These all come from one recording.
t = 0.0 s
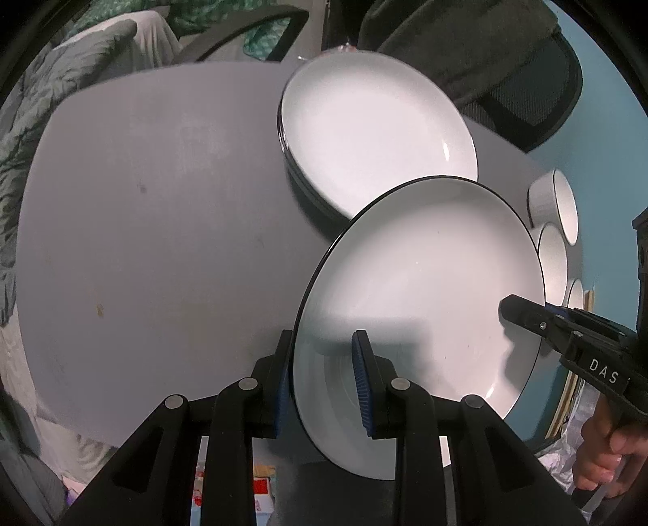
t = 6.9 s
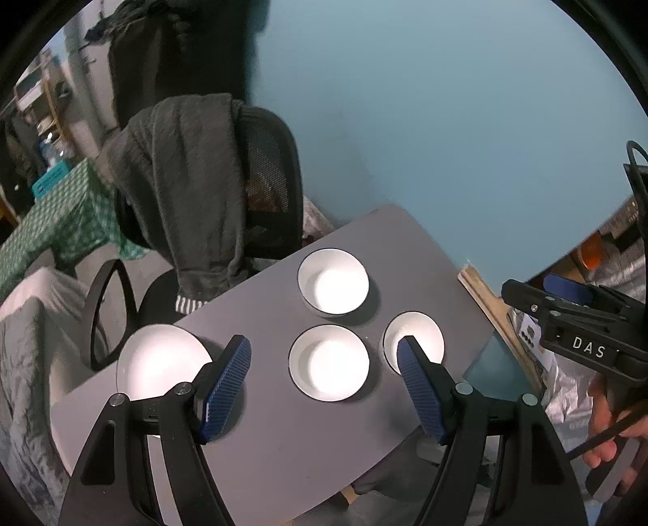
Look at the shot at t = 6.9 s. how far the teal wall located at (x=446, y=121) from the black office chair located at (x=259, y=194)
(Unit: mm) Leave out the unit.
376
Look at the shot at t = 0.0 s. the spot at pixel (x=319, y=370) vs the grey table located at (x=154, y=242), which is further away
grey table located at (x=154, y=242)
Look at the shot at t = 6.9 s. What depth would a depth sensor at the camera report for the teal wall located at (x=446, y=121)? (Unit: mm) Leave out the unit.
339
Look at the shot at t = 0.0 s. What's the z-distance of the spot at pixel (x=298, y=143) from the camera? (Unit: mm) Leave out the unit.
153
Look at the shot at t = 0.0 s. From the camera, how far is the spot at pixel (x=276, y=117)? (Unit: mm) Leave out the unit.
169
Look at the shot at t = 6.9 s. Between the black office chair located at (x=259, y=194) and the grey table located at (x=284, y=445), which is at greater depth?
black office chair
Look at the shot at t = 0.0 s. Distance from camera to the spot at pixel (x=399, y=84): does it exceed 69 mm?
Yes
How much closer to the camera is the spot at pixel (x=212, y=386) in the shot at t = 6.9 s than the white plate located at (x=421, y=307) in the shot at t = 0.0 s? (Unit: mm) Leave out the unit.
57
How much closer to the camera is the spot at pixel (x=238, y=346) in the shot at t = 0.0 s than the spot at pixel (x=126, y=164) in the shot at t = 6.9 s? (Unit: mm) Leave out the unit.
161
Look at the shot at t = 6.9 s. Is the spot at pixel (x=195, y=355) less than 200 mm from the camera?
No
